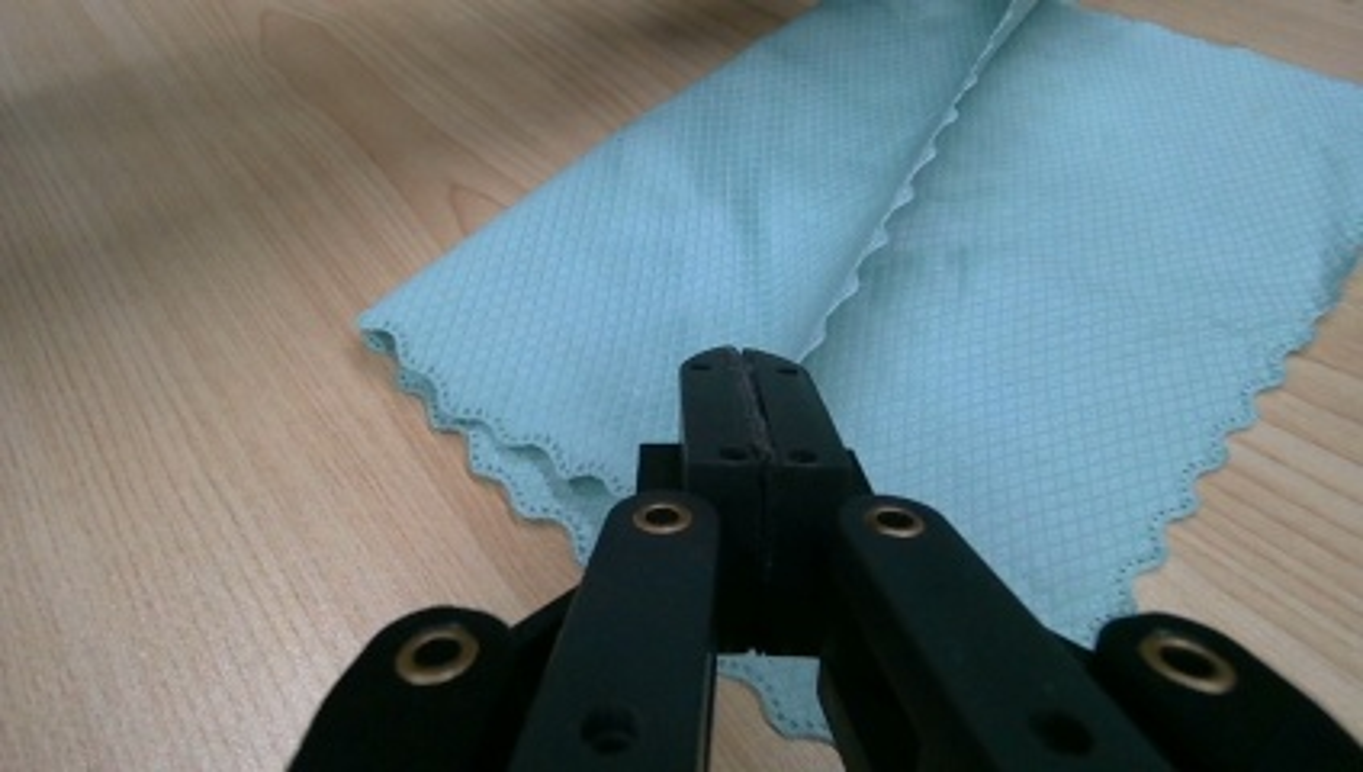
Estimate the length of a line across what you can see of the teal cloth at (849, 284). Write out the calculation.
Physical size ≈ 17.7 cm
Endpoints: (492, 222), (1280, 359)
Apparent size = √((1280 - 492)² + (359 - 222)²) = 800 px
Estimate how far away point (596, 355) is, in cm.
14.3
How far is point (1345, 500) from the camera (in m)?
0.128
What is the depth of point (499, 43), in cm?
22.8
